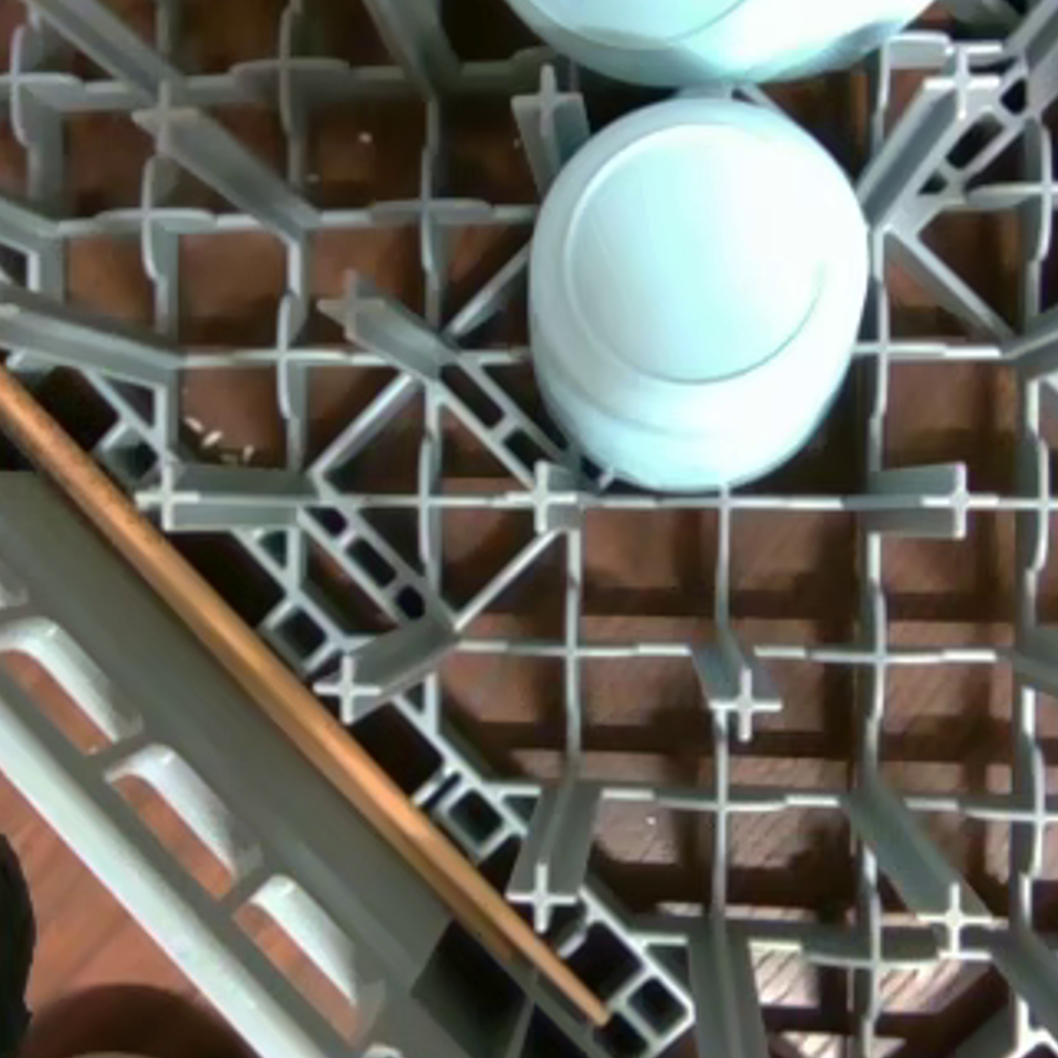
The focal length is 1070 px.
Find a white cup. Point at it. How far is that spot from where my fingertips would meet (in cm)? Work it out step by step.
Where the fingertips would meet: at (521, 925), depth ≈ 9.5 cm
White cup: at (700, 278), depth ≈ 17.8 cm
Forward = object depth - fingertip depth = 17.8 - 9.5 = 8.3 cm
Right of the fingertips ≈ 3.0 cm
Down from the fingertips ≈ -7.7 cm
Straight-line distance = sqrt(forward^2 + right^2 + down^2) = sqrt(8.3^2 + 3.0^2 + (-7.7)^2) = 11.7 cm
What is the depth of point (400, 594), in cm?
28.7
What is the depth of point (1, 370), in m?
0.284
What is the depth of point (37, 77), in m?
0.289
